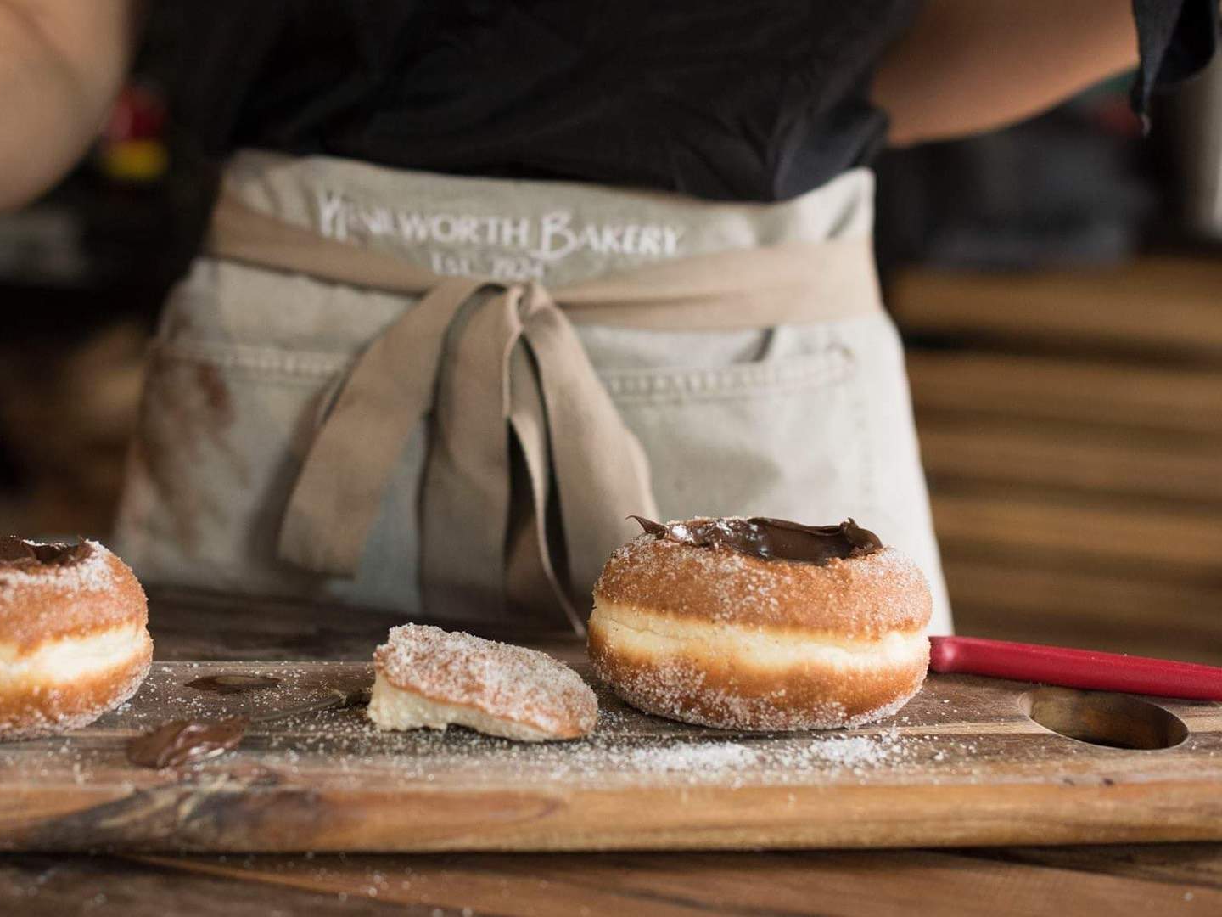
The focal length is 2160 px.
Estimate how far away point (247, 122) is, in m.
0.879
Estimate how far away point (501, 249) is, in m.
0.830
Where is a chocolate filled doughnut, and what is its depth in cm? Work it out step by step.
Pixel: (761, 625)
Edge pixels: (589, 619), (924, 632)
Size in pixels = sqrt((924 - 589)^2 + (632 - 619)^2) = 335 px
Physical size ≈ 10.4 cm
Distance = focal length * physical size / size in pixels = 2160 * 10.4 / 335 = 67.1 cm
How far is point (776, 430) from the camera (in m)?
0.820
